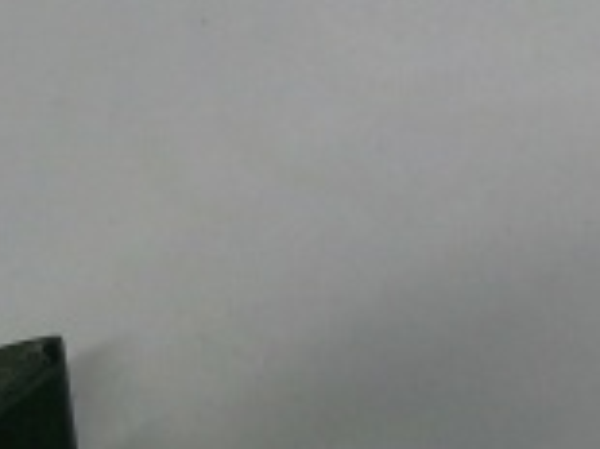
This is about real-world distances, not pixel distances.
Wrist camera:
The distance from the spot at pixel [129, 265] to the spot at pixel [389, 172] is 3.8 cm.
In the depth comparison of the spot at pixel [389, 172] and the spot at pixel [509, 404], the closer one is the spot at pixel [509, 404].
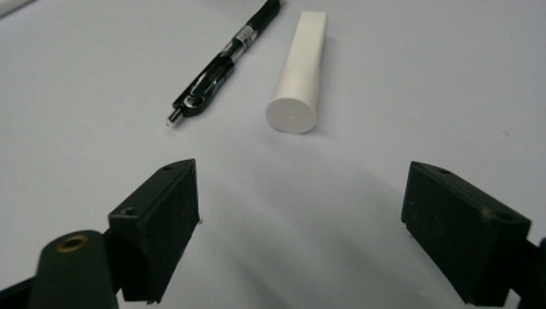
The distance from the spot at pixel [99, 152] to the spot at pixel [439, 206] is 16.6 cm.
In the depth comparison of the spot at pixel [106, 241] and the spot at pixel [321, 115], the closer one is the spot at pixel [106, 241].
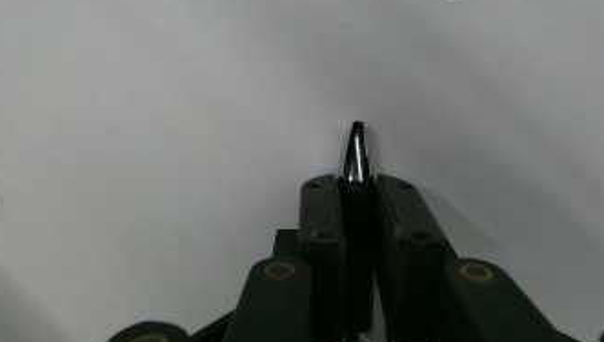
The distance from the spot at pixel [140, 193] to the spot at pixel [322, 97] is 5.9 cm.
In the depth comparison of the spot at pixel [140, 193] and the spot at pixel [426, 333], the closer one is the spot at pixel [426, 333].
